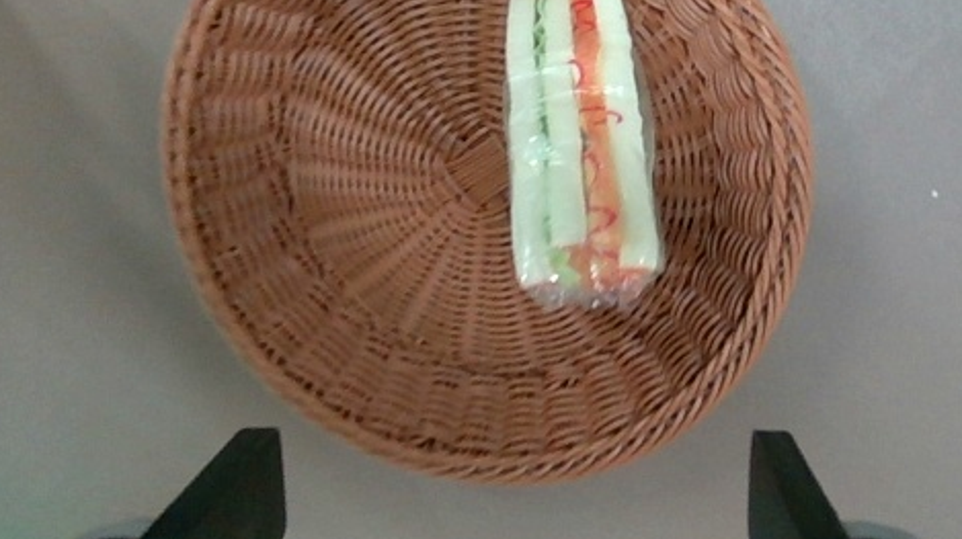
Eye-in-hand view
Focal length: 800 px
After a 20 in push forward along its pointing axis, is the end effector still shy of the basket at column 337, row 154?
no

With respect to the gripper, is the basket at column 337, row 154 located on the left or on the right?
left

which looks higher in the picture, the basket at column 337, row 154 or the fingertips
the basket at column 337, row 154

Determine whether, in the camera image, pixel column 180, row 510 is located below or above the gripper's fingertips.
below

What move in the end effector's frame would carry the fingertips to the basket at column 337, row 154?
left 4.3 in, then up 1.1 in, then forward 9.5 in

